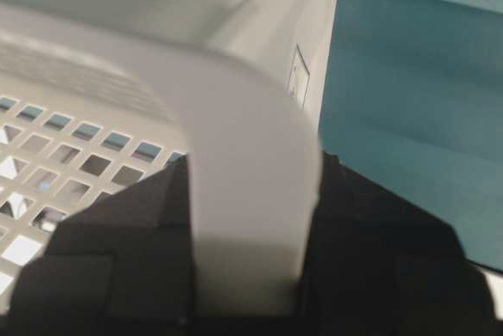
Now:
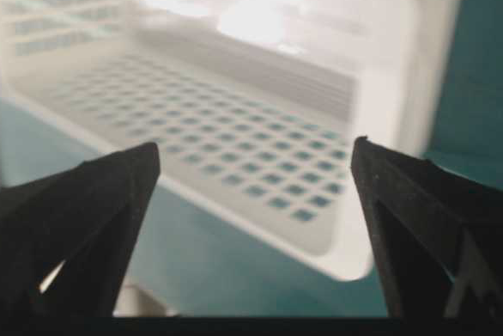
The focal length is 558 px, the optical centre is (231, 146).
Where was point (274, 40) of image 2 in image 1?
out of view
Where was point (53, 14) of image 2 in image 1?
out of view
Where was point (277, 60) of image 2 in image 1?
out of view
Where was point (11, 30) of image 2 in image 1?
out of view
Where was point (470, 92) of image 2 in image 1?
out of view
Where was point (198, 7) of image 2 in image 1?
out of view
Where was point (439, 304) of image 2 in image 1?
on the gripper
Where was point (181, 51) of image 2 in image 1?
out of view
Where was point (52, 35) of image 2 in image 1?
out of view
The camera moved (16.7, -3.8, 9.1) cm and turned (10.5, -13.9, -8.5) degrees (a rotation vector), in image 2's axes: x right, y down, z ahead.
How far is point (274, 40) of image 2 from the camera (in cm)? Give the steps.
Same point in image 1: out of view, so can't triangulate
Depth ≈ 37.2 cm
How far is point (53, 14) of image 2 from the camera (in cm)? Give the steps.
Same point in image 1: out of view, so can't triangulate
Depth ≈ 40.7 cm
